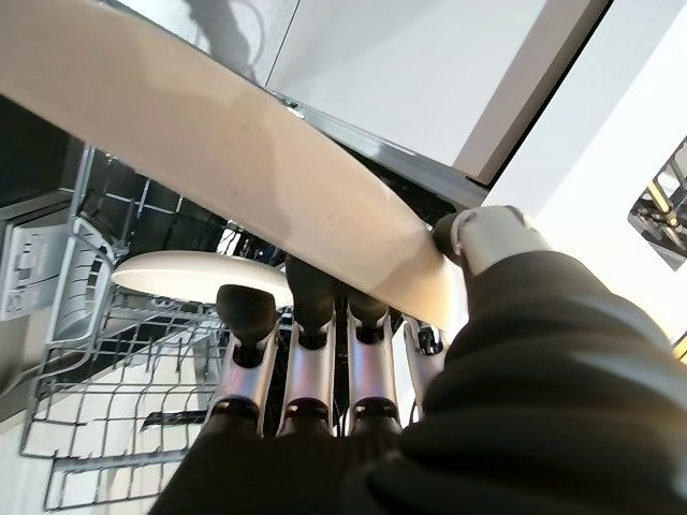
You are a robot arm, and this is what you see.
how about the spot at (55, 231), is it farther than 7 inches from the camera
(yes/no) Yes.
